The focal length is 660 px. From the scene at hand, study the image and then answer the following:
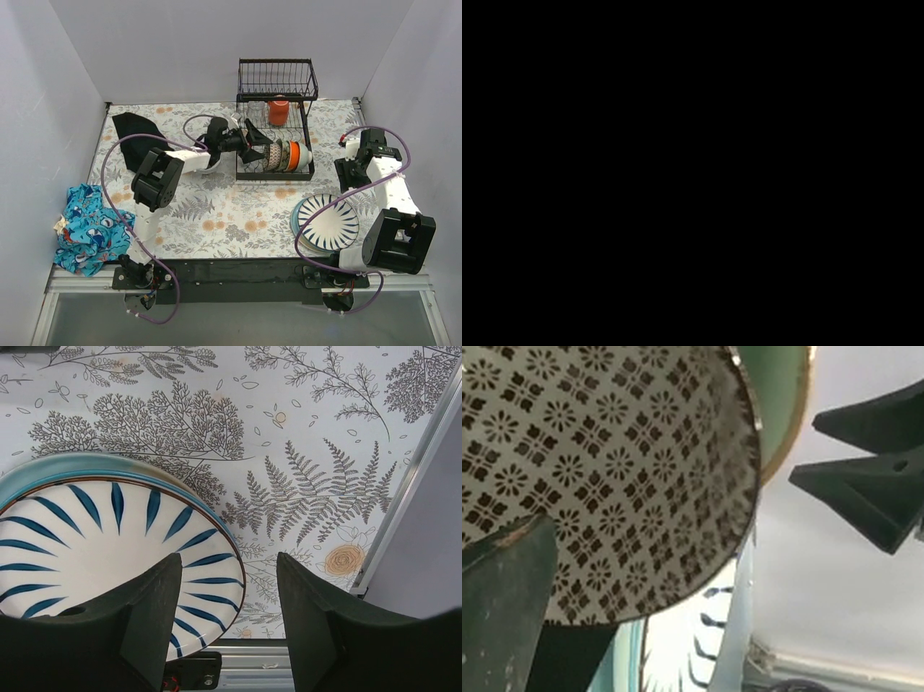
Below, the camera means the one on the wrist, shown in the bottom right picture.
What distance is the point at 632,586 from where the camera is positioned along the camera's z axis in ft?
0.595

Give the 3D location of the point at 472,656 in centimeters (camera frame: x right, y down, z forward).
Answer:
(-3.5, 2.2, 11.2)

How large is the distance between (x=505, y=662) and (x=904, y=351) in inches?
21.40

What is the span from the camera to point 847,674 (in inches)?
35.18

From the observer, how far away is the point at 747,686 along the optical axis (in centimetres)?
90.4

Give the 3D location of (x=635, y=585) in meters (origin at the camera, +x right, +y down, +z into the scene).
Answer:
(-0.015, 0.017, 0.181)

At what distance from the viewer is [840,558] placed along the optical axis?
2.587 ft

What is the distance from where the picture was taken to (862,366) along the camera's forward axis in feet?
1.994

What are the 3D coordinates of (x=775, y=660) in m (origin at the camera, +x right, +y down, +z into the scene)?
(0.114, 0.192, 0.917)

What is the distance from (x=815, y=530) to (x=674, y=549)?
62.1 cm

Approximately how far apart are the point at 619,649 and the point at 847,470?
0.550ft

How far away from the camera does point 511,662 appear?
0.130m

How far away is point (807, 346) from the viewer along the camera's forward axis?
0.172 m

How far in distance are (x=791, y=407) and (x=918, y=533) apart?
256mm

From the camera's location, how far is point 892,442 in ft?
1.441

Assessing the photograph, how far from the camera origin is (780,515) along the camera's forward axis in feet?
2.545
